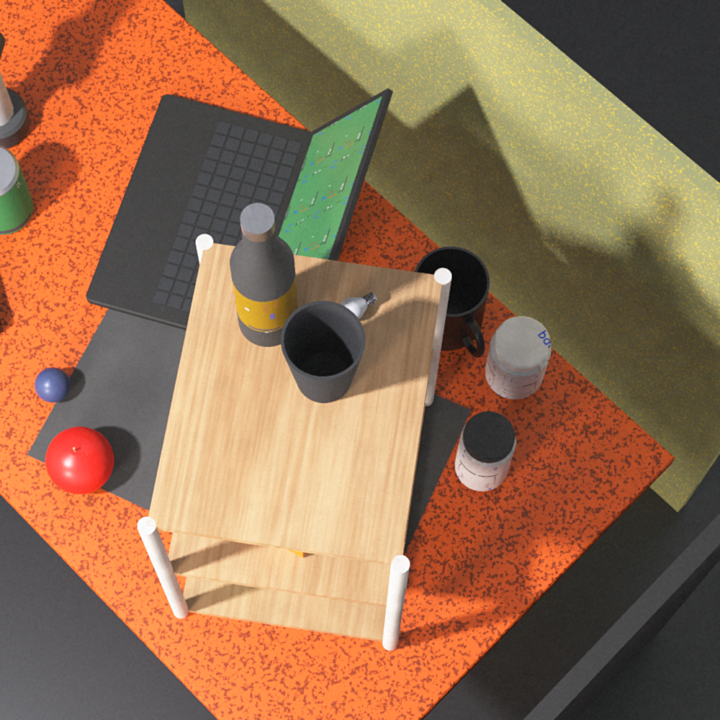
What's the camera depth reading for the ball at pixel (52,384)?
[1] 5ft
[2] 7ft
[2]
Depth-wise, the bottle at pixel (262,278) or the point at (224,551): which comes first?
[1] the bottle at pixel (262,278)
[2] the point at (224,551)
[1]
The jar at pixel (518,358) or the bulb at pixel (359,304), farther from camera?
[1] the bulb
[2] the jar
[2]
what depth is the point at (475,127) at
[1] 7ft
[2] 13ft
[1]
From the camera's point of view, which is nearer: the point at (19,708) or the point at (631,428)?
[1] the point at (19,708)
[2] the point at (631,428)
[2]
At what distance from the camera does the point at (20,221) appear?
[1] 7ft
[2] 12ft
[3] 35ft
[4] 20ft
[1]
Between the point at (182,195) and the point at (559,349), which is nearer the lens?
[1] the point at (182,195)
[2] the point at (559,349)
[1]
I want to know how far the bulb at pixel (359,304) is from the jar at pixel (518,358). No need to be exact.
1ft
